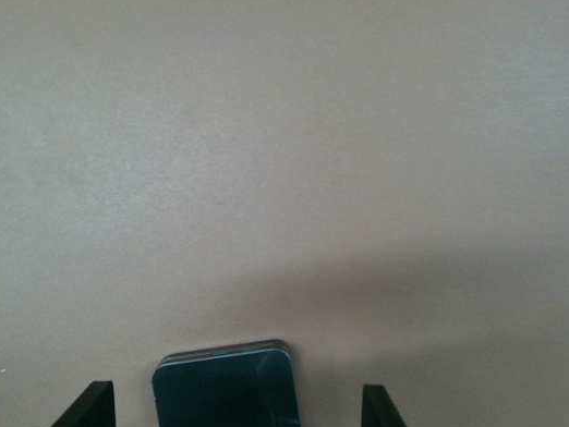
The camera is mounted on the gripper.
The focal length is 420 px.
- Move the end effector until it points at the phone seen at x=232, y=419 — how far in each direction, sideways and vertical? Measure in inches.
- left: 0.3 inches; down: 1.4 inches
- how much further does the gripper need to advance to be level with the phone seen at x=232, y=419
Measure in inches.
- approx. 1.8 inches
